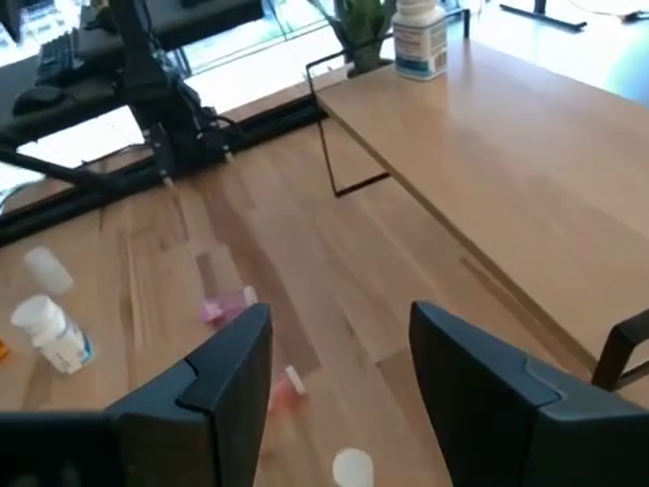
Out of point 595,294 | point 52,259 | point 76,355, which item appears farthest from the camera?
point 52,259

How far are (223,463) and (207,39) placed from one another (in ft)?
3.457

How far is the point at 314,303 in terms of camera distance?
46.3 centimetres

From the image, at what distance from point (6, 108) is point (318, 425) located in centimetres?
101.6

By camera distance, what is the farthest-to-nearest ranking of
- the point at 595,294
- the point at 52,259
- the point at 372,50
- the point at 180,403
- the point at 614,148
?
the point at 372,50
the point at 52,259
the point at 614,148
the point at 595,294
the point at 180,403

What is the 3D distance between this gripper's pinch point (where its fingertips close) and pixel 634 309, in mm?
193

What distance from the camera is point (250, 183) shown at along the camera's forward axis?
2.158ft

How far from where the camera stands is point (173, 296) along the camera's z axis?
0.510 meters

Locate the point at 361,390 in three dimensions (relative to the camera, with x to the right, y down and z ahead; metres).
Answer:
(0.032, 0.128, 0.382)

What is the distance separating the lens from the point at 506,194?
0.309 m

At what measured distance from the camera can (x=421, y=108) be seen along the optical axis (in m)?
0.417

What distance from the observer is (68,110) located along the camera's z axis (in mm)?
903

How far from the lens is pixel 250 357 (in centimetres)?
7.6

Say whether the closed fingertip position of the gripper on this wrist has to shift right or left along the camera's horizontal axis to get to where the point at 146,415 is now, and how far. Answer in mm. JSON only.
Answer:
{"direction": "left", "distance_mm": 22}

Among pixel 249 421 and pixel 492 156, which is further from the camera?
pixel 492 156

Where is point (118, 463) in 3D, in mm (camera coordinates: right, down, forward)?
(-17, 18, 35)

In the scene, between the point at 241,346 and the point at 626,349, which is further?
the point at 626,349

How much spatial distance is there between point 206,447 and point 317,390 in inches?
13.86

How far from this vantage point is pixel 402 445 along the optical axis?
1.123ft

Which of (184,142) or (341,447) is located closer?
(341,447)

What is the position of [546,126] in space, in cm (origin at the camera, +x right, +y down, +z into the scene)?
(17.8, -9.4, 35.7)

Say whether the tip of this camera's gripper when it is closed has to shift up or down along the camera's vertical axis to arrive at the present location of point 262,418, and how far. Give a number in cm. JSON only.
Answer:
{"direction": "down", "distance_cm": 1.8}

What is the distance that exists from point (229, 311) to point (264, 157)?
0.314m

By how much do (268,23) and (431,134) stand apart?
0.811 m

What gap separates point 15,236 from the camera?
0.671 metres

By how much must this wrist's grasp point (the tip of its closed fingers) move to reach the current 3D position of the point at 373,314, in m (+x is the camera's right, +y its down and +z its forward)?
(0.042, 0.052, 0.329)

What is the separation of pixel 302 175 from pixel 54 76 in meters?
0.713
